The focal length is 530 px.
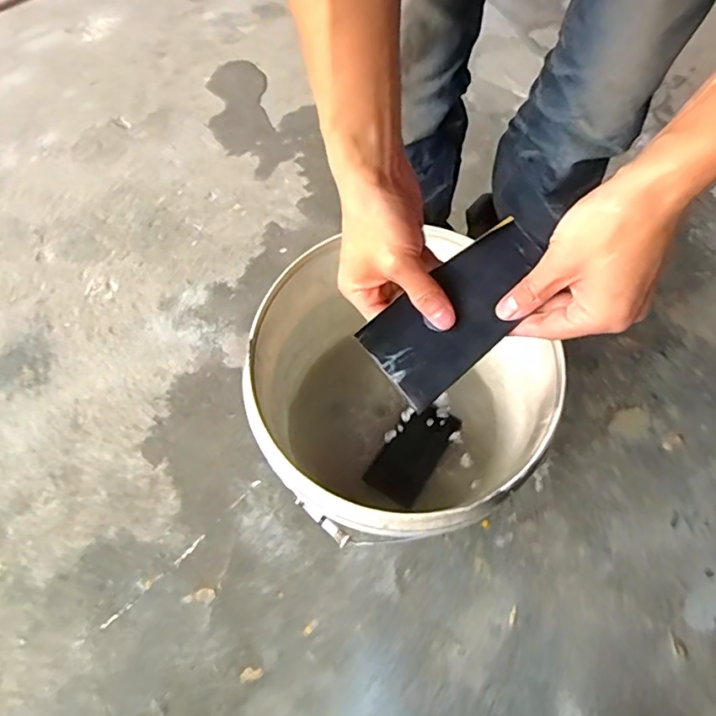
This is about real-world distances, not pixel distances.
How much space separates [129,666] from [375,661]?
13.03 inches

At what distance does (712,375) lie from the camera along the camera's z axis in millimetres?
936

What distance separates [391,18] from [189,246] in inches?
29.85

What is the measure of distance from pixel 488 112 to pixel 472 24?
2.059 feet

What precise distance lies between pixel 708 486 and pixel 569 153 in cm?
57.4

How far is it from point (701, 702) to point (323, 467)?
0.61m

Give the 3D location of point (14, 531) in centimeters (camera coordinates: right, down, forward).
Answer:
(-51.0, 25.8, 79.5)

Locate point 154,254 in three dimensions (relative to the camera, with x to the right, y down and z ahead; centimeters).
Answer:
(-37.8, -19.2, 99.5)

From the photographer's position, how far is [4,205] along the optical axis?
1034 millimetres

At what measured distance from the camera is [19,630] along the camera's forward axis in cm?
73.5

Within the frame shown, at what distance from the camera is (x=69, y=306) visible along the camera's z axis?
0.94 meters

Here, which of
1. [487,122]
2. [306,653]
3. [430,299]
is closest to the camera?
[430,299]

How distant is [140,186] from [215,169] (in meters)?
0.15

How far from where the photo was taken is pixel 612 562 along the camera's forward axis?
800mm

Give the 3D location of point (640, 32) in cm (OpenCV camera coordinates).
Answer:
(24.7, -28.4, 46.7)

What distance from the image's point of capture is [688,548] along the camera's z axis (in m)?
0.82

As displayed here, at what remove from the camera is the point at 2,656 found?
0.72 m

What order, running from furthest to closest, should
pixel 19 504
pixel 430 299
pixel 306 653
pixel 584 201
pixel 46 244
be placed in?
pixel 46 244 > pixel 19 504 > pixel 306 653 > pixel 430 299 > pixel 584 201

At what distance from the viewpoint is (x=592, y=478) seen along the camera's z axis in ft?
2.84

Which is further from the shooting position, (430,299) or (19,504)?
(19,504)

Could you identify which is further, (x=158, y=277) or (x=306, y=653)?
(x=158, y=277)

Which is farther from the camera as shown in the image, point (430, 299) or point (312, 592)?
point (312, 592)

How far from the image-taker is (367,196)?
13.77 inches
